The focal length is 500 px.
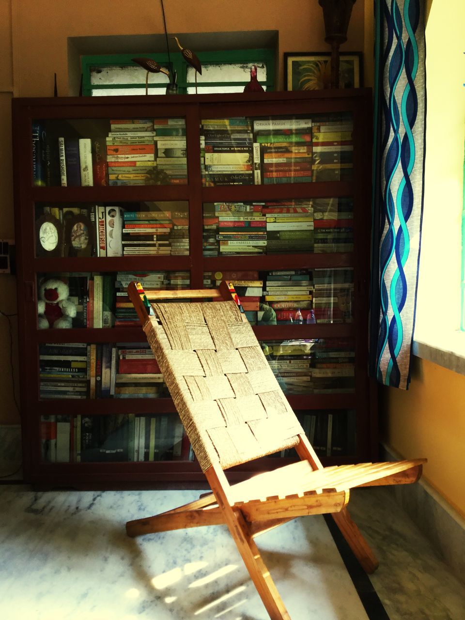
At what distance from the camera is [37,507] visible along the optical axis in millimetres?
2141

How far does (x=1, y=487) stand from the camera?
7.66ft

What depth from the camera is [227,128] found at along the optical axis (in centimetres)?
226

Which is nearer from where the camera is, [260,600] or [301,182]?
[260,600]

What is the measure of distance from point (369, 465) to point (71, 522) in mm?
1248

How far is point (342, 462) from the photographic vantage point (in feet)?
7.55

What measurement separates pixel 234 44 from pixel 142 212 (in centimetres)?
104

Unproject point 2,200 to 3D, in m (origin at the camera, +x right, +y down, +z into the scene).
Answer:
(-1.15, -0.55, 2.49)

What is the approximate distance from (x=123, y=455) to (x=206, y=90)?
1.88 meters

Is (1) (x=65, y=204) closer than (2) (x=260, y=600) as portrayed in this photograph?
No

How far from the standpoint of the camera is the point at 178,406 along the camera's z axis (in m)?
1.65

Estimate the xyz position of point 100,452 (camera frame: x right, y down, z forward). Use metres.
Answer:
(-0.62, 0.67, 2.34)

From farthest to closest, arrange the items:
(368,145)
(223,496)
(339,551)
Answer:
(368,145), (339,551), (223,496)

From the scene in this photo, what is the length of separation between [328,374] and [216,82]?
5.24 feet

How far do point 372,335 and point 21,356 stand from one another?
1.55 meters

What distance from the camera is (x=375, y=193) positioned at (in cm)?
206

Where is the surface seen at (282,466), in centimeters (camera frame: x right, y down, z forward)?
(23, 73, 233)

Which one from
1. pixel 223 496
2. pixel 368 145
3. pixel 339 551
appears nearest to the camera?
pixel 223 496

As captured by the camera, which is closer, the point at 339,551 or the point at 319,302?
the point at 339,551

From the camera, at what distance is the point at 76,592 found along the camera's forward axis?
156 cm

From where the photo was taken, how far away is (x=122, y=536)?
74.7 inches

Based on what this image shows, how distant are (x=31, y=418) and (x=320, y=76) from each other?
209cm

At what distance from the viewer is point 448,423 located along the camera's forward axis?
1.74 meters
